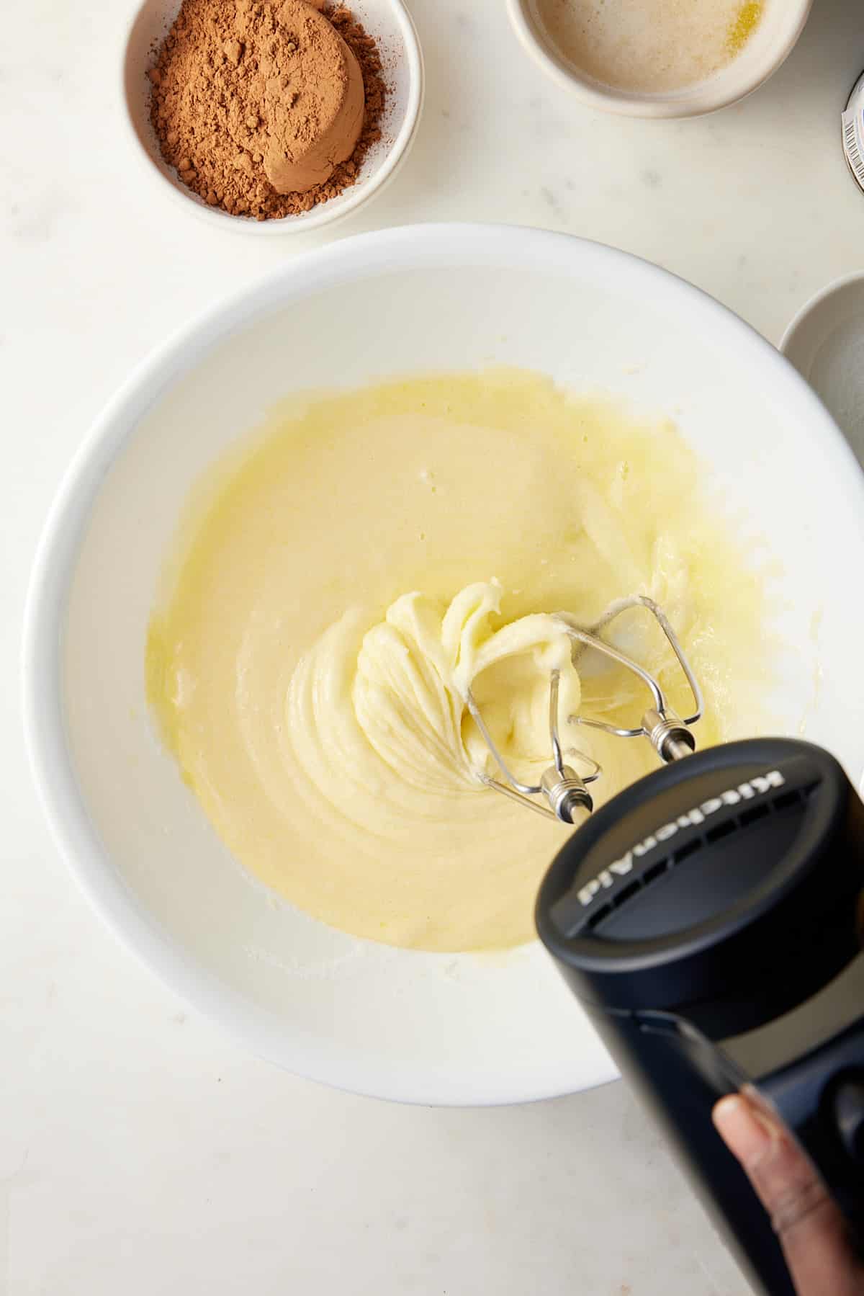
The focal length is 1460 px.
Q: What's the depth of the kitchenaid logo text located at 682,822 in this frame? [inches] A rough figure will do.
A: Around 14 in
Q: 48 in: is point 518,329 farther than that from the camera? Reply YES or NO.
A: NO
Q: Please tell me the depth of point 497,392 as seen from the camera. [inches] A rough figure will do.
A: Around 21 in
